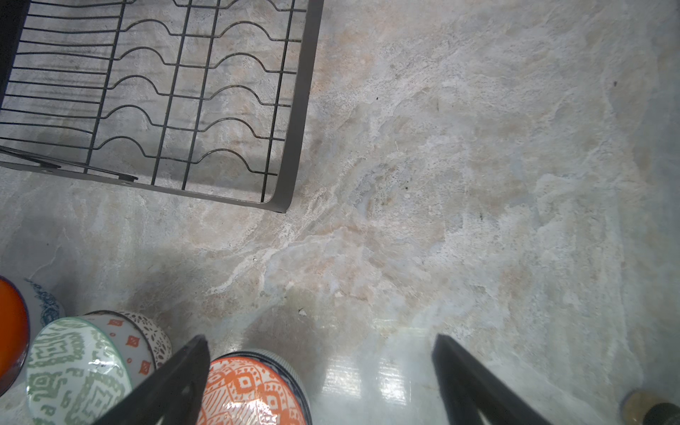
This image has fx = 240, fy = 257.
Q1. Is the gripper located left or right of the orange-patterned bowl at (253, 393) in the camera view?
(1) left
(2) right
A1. (2) right

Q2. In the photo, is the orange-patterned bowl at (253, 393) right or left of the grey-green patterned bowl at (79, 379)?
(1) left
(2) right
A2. (2) right

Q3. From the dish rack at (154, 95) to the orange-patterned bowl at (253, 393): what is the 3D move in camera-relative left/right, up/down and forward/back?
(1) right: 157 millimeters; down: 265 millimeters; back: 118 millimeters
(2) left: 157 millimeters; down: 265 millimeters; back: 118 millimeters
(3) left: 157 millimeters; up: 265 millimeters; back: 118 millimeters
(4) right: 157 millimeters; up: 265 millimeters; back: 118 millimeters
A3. (1) right: 157 millimeters; down: 265 millimeters; back: 118 millimeters

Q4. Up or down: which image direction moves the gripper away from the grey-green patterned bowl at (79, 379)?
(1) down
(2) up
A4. (2) up

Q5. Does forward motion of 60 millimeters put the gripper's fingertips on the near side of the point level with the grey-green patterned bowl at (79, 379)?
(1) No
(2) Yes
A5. (2) Yes

